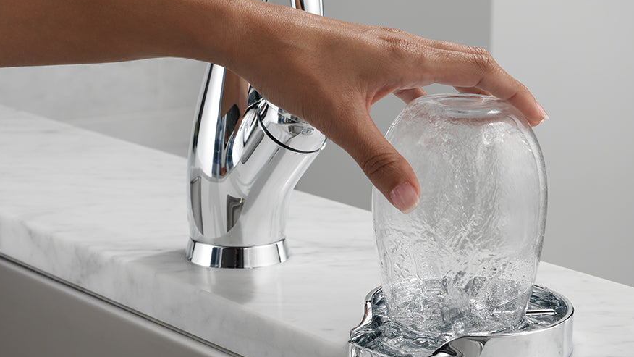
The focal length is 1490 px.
Q: Can you estimate how far the circular chrome plate seen at [499, 347] is from the upside-down glass seen at [464, 219], in millimetres? A rough figure will do. Use a full sentence.
A: In the real scene, the upside-down glass seen at [464, 219] and the circular chrome plate seen at [499, 347] are separated by 67 millimeters, point to point.
Q: 1700 millimeters — is the upside-down glass seen at [464, 219] closer than that to the camera? Answer yes or no.
A: Yes
Q: the depth at the spot at [197, 321], in millimetres? A rough figure will do. Use a full sentence.
A: The spot at [197, 321] appears at a camera distance of 866 millimeters.
Q: Which has the lower depth value, the spot at [183, 260] or the circular chrome plate? Use a full sentence.
A: Comparing the spot at [183, 260] with the circular chrome plate, the nearer to the camera is the circular chrome plate.
Q: What distance is the spot at [271, 135] from the camera at, in millimetres? A rough figure will do. Use a full sentence.
A: The range from the camera to the spot at [271, 135] is 876 millimeters.
Q: What's the camera depth reading for the spot at [457, 70], in millimetres? A rough figure will do. Tell me briefly.
A: The depth of the spot at [457, 70] is 779 millimeters.
Q: what is distance between the spot at [183, 260] and the spot at [197, 321]
(in millimetres) A rough figure will do. Use a full sentence.
A: The straight-line distance between the spot at [183, 260] and the spot at [197, 321] is 62 millimeters.
Q: For the log: distance between the spot at [271, 135] and the spot at [457, 70], in millimetres? A rough figure will do. Use a full sentence.
A: The real-world distance between the spot at [271, 135] and the spot at [457, 70] is approximately 145 millimeters.
